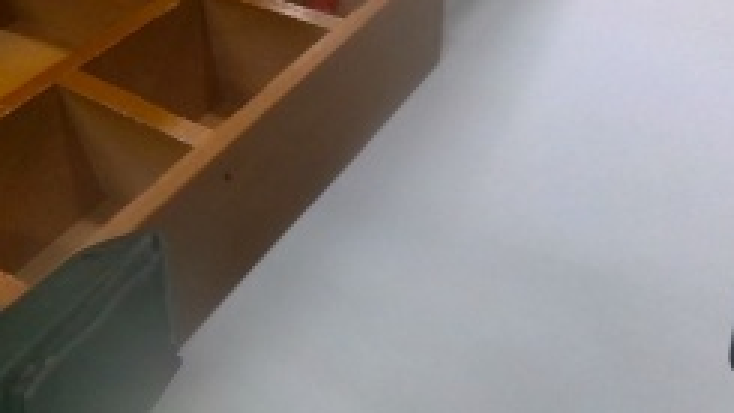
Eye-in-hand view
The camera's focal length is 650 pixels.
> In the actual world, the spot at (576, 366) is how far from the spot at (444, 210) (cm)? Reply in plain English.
About 6.9 cm, straight-line.
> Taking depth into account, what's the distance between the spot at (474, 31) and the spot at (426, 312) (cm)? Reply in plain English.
About 15.8 cm apart.
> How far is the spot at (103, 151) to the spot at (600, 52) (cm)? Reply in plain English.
It's about 20.7 cm.
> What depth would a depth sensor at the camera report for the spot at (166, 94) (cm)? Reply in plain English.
The spot at (166, 94) sits about 23.6 cm away.
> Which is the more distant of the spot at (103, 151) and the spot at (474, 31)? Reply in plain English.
I think the spot at (474, 31).
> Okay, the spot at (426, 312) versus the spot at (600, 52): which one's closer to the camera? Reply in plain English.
the spot at (426, 312)
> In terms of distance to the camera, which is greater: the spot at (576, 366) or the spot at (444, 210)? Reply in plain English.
The spot at (444, 210), by depth.
